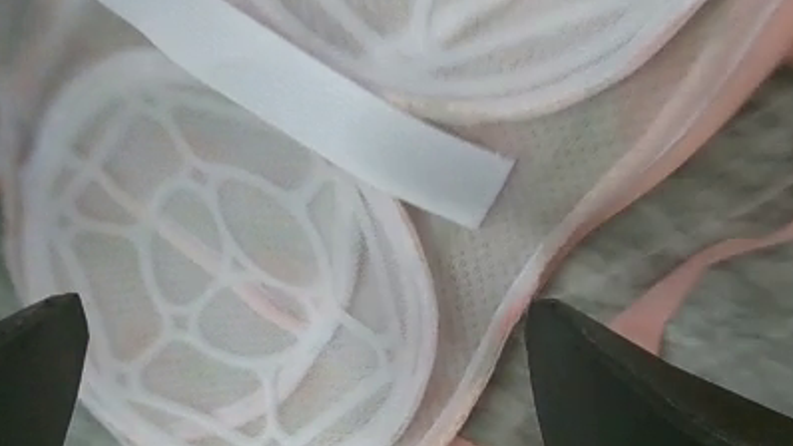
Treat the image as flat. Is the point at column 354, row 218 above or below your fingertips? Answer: Above.
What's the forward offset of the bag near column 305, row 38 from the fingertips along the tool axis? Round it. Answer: 4in.
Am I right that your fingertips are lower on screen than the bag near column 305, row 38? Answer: Yes.
